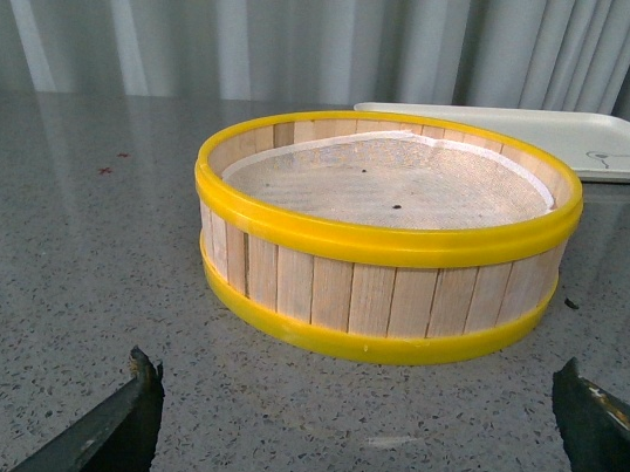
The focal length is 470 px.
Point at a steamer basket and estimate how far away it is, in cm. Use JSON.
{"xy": [354, 292], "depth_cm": 20.1}
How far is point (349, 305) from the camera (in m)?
0.20
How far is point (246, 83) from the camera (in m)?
0.71
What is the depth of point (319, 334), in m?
0.22
